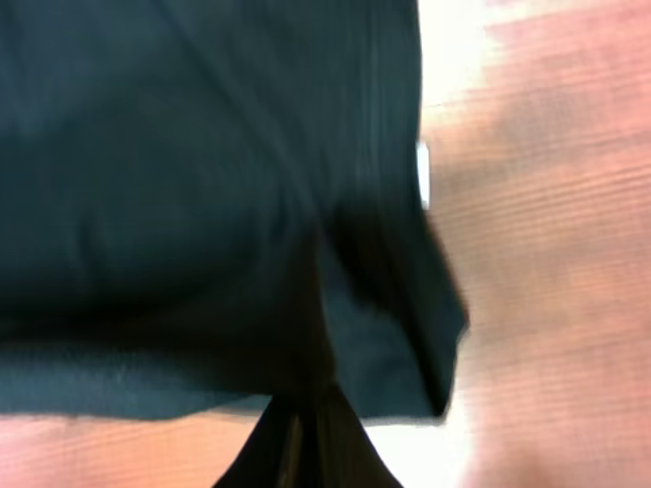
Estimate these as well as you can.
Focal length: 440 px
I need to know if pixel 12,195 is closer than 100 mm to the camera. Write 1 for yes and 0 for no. 0
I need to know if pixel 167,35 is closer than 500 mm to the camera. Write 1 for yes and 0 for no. 1
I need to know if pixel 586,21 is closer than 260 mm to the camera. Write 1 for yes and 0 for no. 1
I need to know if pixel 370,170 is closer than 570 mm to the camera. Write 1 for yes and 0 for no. 1
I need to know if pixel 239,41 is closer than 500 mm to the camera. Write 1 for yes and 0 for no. 1
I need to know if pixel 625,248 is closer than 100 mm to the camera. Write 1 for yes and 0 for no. 0
